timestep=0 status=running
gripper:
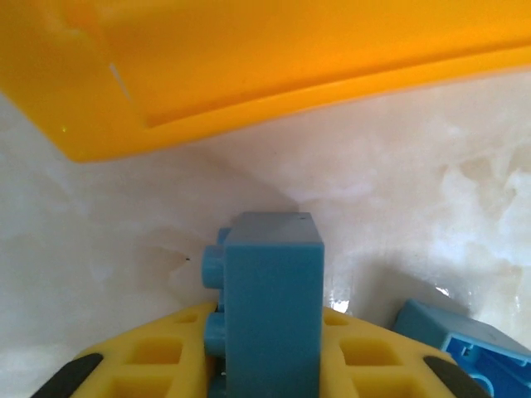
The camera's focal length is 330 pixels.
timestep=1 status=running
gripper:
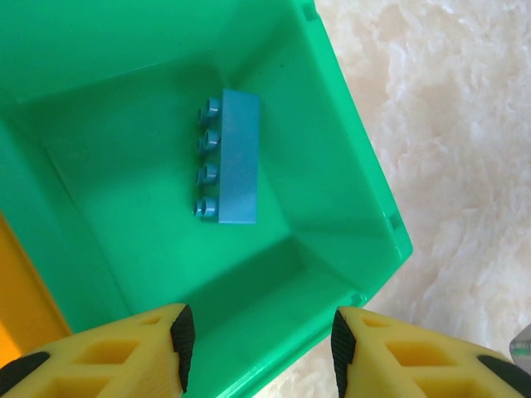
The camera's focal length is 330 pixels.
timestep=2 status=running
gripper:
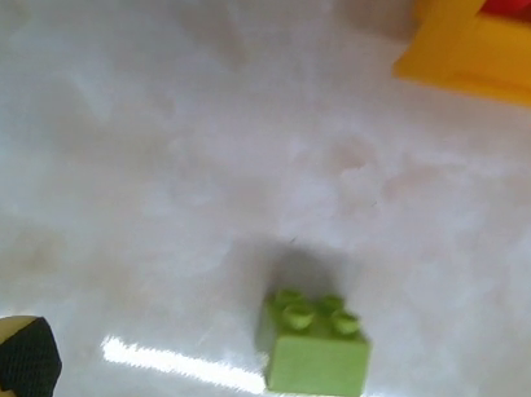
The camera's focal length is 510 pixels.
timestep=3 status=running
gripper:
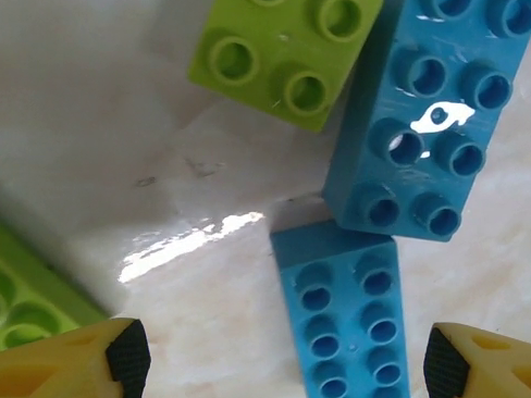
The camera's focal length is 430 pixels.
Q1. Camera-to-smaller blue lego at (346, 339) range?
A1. about 12.2 cm

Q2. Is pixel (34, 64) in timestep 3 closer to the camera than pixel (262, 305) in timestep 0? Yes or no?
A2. no

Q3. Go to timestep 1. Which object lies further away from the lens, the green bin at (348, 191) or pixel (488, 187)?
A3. pixel (488, 187)

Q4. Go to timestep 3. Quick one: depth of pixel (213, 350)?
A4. about 14.0 cm

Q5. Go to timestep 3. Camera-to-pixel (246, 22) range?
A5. about 8.3 cm

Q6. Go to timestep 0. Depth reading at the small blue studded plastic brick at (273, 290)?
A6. about 6.4 cm

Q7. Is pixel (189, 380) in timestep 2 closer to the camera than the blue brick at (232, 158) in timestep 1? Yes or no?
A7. no

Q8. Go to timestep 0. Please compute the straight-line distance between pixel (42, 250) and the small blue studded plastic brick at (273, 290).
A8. about 6.7 cm

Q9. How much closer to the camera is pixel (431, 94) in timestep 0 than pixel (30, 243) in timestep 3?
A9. 2.6 cm

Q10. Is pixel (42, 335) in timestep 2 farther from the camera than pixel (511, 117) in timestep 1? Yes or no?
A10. no

